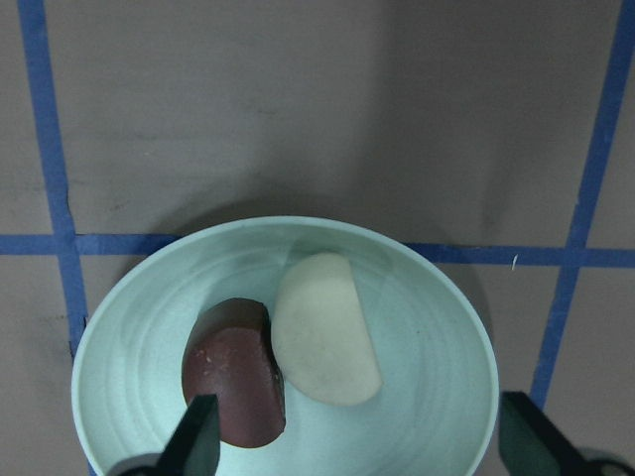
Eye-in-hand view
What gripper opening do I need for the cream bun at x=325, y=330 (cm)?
Approximately 3.9cm.
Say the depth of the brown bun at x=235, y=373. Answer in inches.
Approximately 7.4in.
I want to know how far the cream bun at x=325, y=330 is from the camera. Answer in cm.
Approximately 18.4cm.
